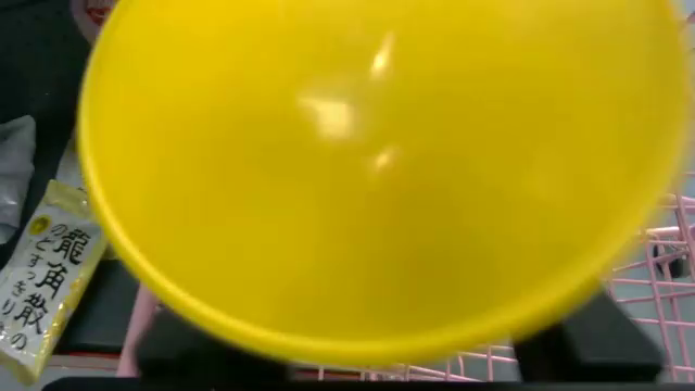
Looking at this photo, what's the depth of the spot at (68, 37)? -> 347 millimetres.
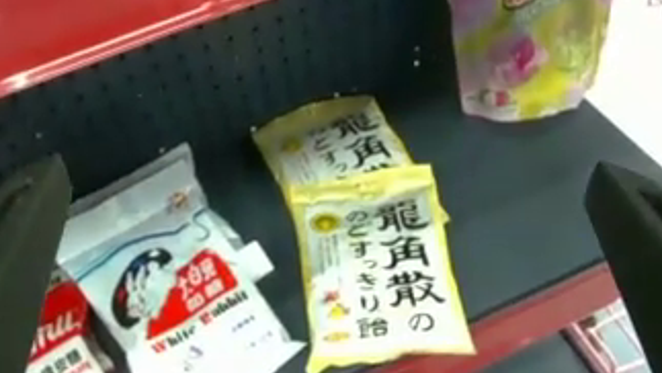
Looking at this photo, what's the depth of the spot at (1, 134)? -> 579 millimetres.
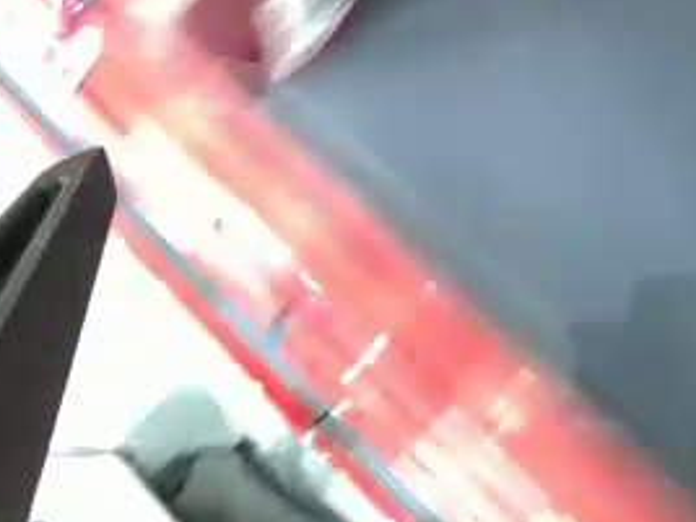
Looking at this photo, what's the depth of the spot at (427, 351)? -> 226 millimetres.
